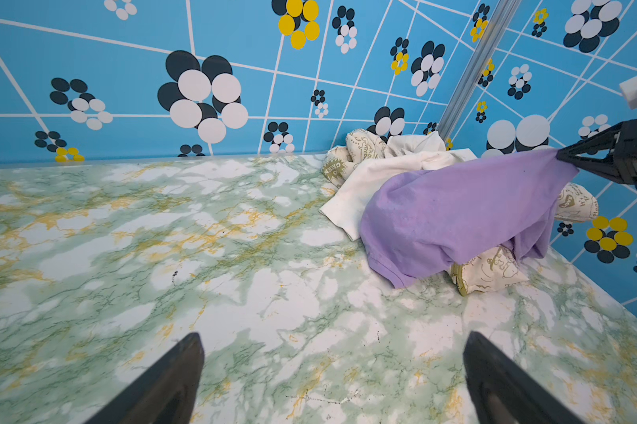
[request] Which of the lavender cloth at (441,215) and the white cloth at (343,209) has the smaller distance to the fingertips?
A: the lavender cloth
B: the white cloth
[reply] A: the lavender cloth
